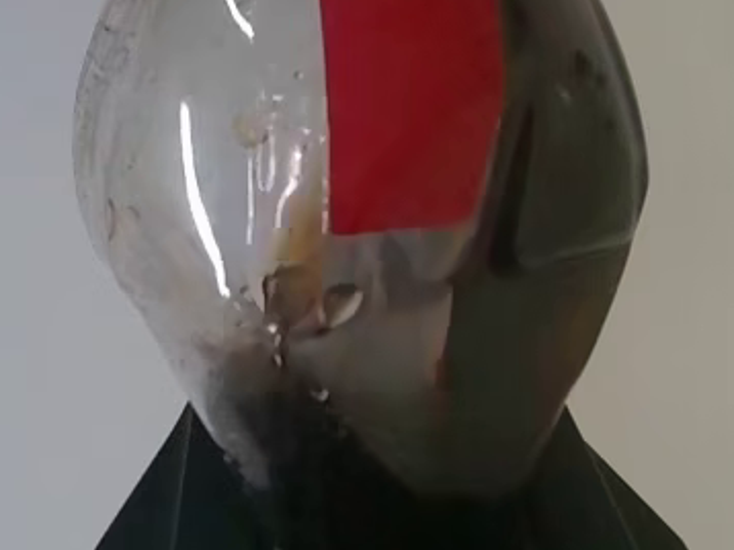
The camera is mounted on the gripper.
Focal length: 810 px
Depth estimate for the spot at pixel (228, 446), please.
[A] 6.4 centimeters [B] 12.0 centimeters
A

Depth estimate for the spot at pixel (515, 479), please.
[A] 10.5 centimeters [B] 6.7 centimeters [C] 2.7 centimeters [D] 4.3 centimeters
B

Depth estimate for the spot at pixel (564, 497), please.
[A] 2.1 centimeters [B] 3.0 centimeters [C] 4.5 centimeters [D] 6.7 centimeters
D

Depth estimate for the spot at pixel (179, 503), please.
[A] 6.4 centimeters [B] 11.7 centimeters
A

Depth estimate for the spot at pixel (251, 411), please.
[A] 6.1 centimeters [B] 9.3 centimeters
A

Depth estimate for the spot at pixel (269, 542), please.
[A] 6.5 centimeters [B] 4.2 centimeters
A

